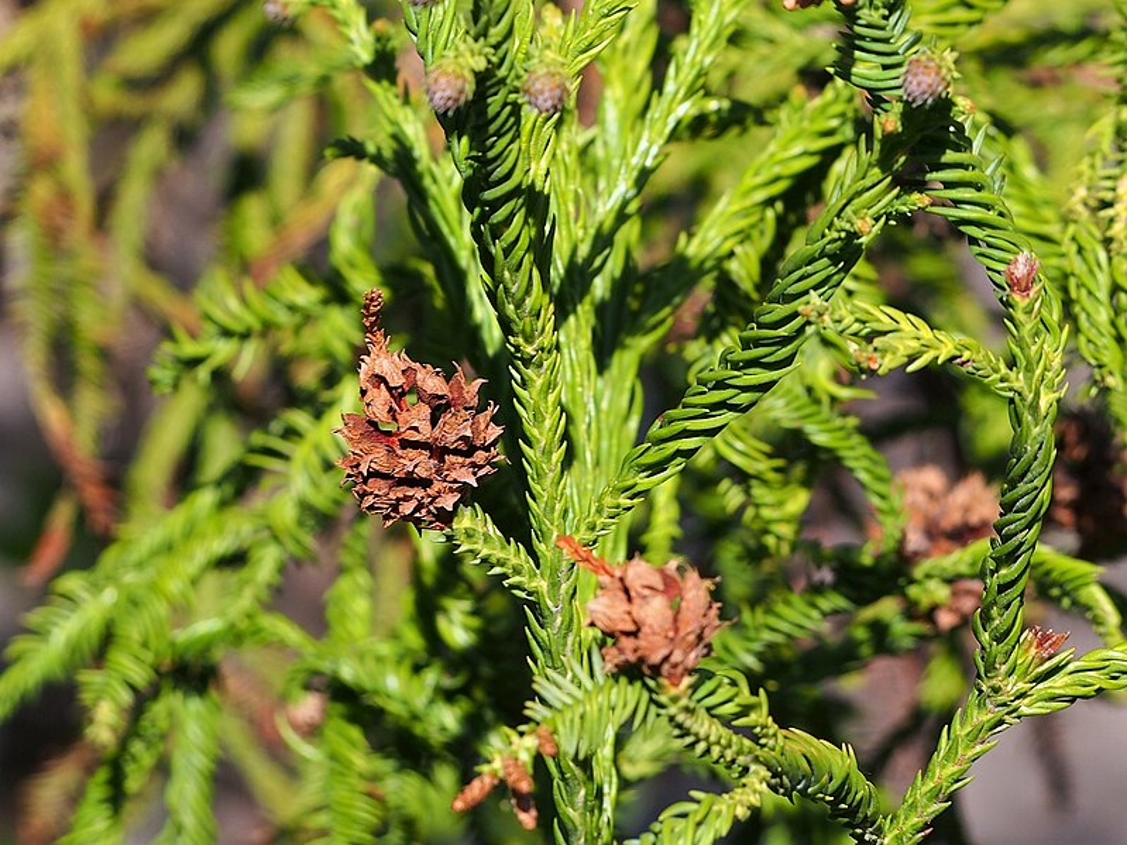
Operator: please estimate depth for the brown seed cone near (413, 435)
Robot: 8.0 inches.
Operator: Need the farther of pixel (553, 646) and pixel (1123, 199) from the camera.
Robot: Pixel (1123, 199).
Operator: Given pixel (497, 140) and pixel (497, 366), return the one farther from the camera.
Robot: Pixel (497, 366).
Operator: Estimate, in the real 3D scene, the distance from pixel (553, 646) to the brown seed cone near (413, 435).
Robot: 1.3 inches.
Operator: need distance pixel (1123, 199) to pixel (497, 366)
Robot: 3.8 inches.
